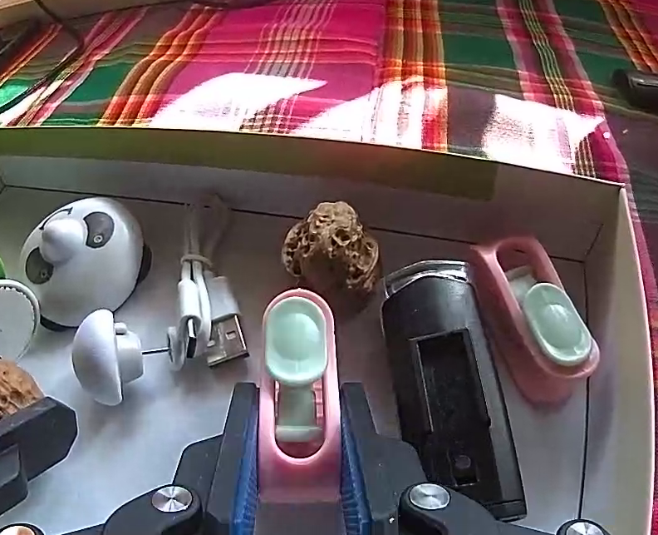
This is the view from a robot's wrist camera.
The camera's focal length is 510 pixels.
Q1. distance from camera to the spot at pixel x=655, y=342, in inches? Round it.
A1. 5 inches

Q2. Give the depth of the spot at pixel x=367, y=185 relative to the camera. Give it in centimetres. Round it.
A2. 15 centimetres

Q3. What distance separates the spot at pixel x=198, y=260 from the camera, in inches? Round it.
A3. 6 inches

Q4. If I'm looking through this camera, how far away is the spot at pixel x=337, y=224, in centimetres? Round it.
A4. 13 centimetres

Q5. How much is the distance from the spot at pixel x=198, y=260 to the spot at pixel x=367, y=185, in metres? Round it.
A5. 0.05 metres

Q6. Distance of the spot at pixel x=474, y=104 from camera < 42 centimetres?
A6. yes

